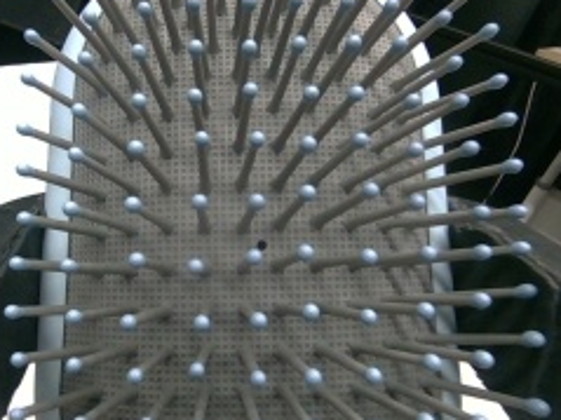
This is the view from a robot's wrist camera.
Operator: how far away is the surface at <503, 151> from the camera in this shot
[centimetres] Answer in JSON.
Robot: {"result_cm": 163.4}
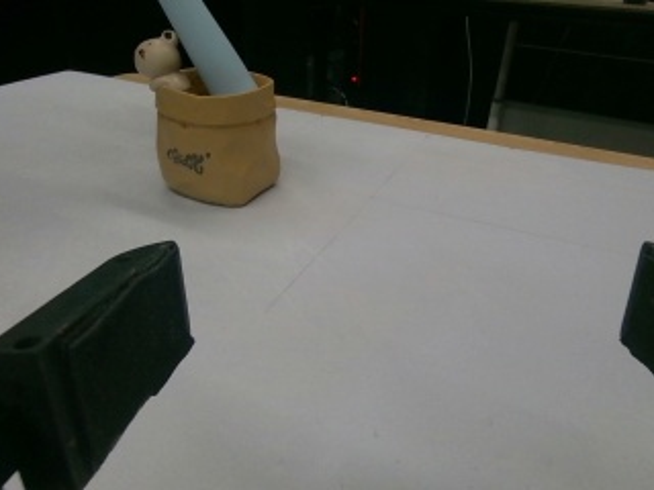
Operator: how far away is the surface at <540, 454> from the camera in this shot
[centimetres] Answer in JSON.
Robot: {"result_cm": 15.6}
